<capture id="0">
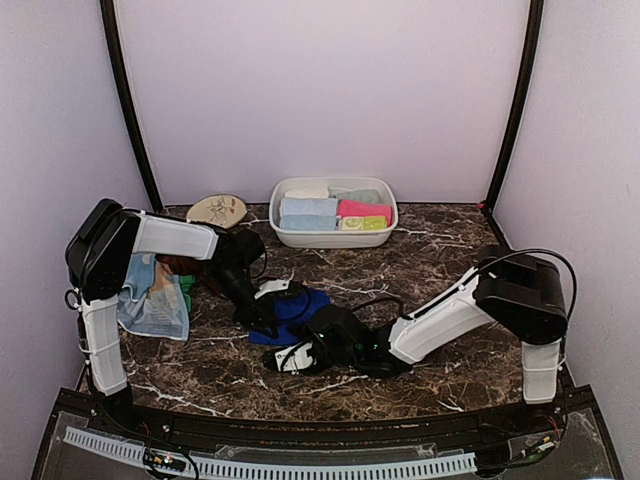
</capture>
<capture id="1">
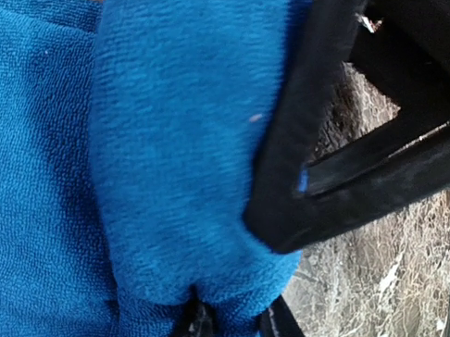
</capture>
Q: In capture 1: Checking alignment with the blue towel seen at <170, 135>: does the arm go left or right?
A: left
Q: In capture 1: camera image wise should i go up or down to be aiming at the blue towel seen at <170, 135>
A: up
